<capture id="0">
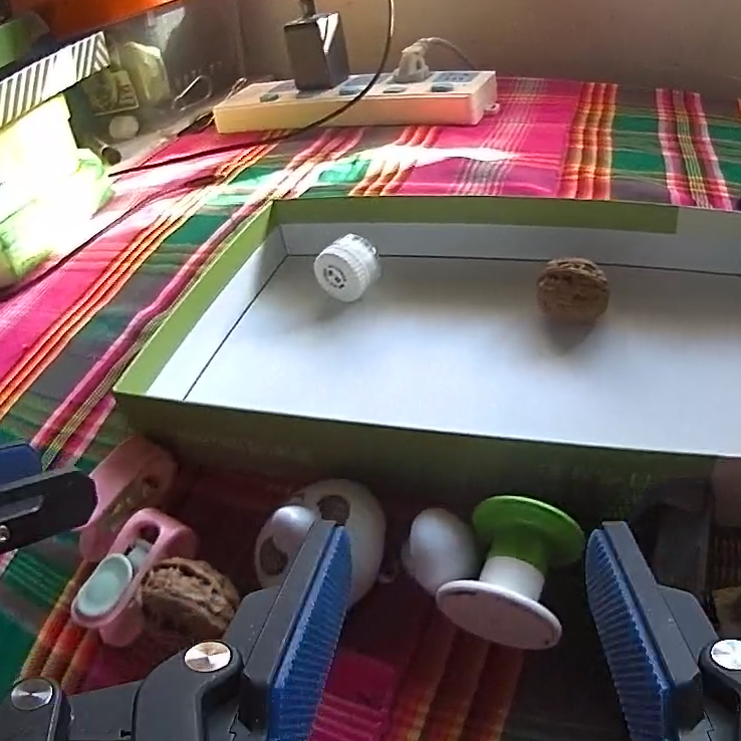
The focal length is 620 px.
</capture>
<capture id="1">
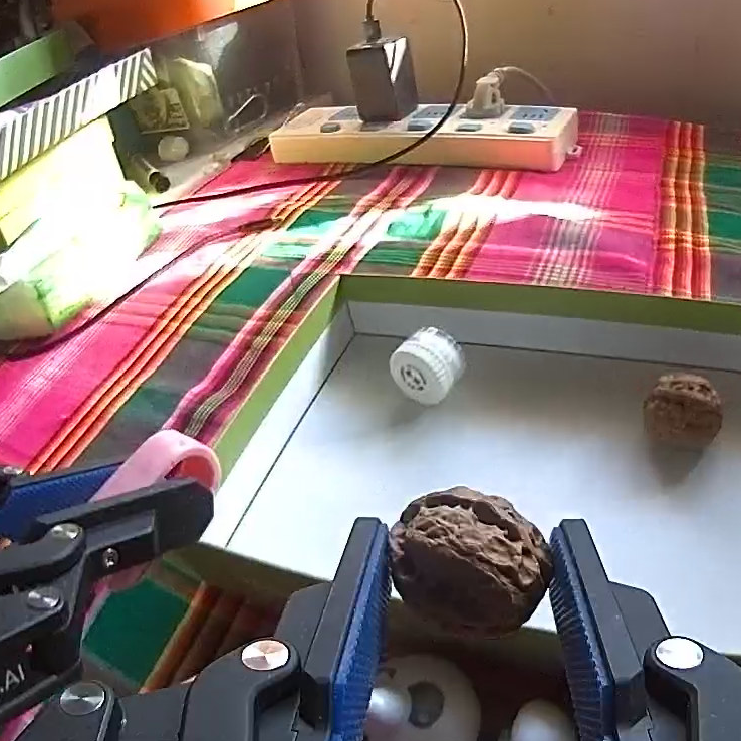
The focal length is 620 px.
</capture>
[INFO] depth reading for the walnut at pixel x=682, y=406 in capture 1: 0.213 m
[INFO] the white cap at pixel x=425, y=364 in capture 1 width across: 0.030 m
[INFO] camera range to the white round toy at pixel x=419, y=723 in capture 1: 0.142 m
